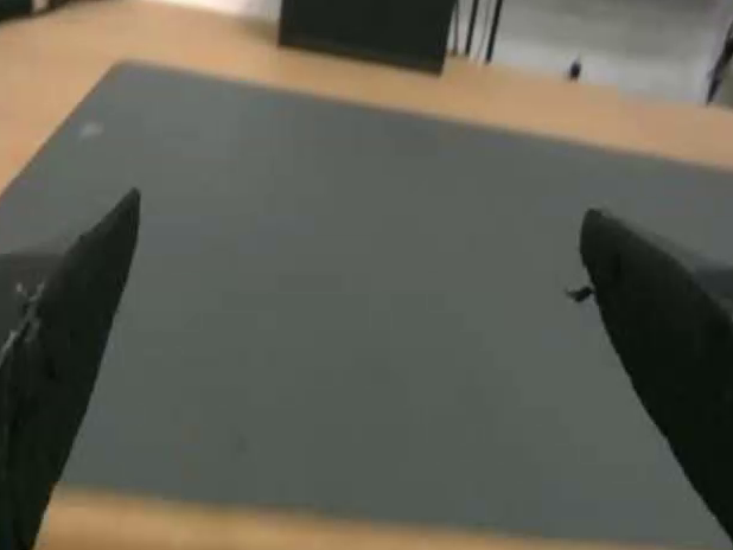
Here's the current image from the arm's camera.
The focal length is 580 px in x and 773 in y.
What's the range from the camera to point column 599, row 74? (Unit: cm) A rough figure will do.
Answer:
330 centimetres
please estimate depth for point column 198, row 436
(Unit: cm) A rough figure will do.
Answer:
23 centimetres
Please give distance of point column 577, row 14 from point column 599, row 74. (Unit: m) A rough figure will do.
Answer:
0.29 metres
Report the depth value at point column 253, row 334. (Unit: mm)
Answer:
277 millimetres
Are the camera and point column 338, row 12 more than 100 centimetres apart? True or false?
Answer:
false
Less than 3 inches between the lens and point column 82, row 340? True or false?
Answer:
false
